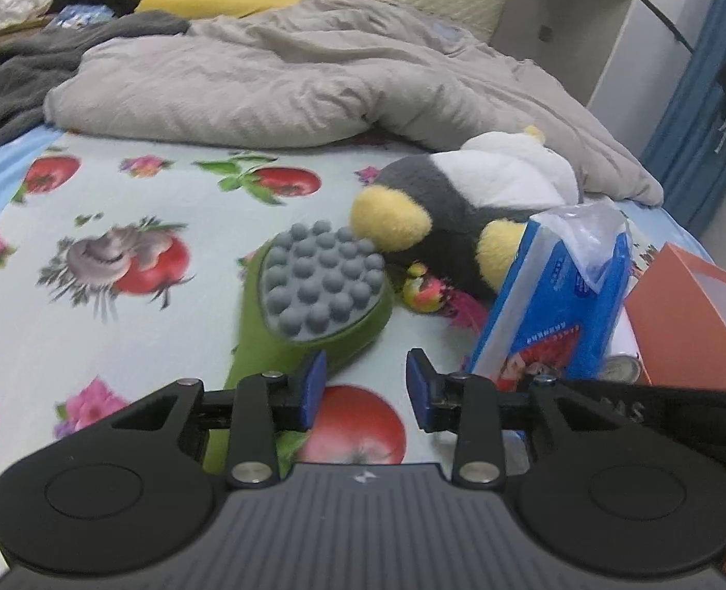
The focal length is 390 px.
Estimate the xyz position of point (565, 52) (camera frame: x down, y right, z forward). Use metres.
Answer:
(-1.275, 1.092, 1.556)

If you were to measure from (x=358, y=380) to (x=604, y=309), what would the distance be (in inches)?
5.95

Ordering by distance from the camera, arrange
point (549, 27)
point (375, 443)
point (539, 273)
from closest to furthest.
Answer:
1. point (539, 273)
2. point (375, 443)
3. point (549, 27)

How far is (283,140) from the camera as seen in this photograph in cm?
40.1

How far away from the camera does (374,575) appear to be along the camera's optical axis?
0.040 m

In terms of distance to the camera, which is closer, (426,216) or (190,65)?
(426,216)

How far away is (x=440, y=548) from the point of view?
44 millimetres

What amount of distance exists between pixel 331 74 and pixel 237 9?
3.318 ft

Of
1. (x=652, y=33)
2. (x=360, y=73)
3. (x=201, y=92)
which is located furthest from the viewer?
(x=652, y=33)

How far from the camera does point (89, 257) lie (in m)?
0.236

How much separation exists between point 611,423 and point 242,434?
8.0 cm

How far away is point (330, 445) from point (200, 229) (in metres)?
0.194

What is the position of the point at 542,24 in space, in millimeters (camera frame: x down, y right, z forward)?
(-1445, 978, 1542)

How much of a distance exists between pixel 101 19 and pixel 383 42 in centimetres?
108.7

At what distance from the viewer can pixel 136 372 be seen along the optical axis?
198 millimetres

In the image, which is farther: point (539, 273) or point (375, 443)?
point (375, 443)

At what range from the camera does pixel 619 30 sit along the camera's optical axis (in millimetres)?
1200

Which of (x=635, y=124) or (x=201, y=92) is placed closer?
(x=201, y=92)

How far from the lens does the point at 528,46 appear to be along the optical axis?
5.366ft

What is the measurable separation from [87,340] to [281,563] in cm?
22.5

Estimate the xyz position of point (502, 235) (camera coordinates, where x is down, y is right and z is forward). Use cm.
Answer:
(-3.6, 8.6, 22.6)

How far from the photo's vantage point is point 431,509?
0.171ft

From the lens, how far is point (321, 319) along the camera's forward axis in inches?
8.45
